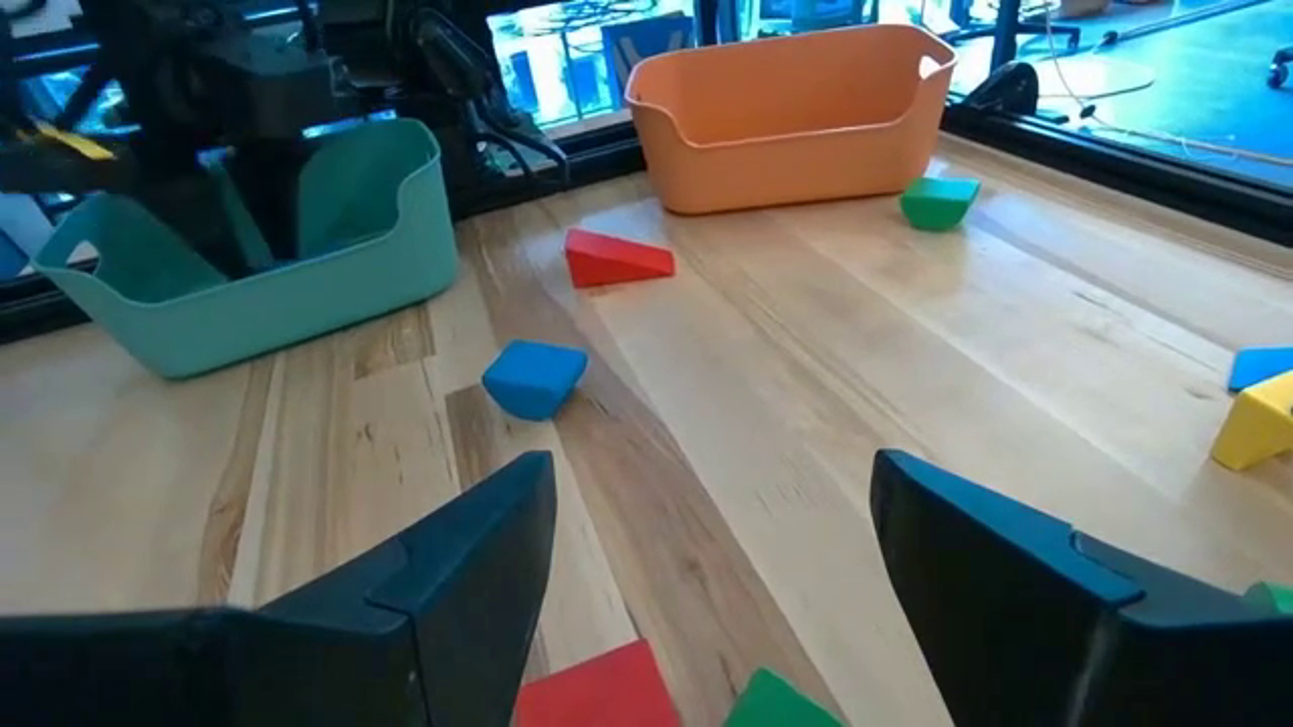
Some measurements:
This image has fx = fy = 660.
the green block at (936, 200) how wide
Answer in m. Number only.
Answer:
0.035
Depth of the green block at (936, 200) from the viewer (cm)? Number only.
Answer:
37.1
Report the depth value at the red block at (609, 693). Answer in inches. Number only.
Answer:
6.7
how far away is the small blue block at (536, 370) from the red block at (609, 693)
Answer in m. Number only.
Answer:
0.150
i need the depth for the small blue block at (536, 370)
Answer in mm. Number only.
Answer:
289
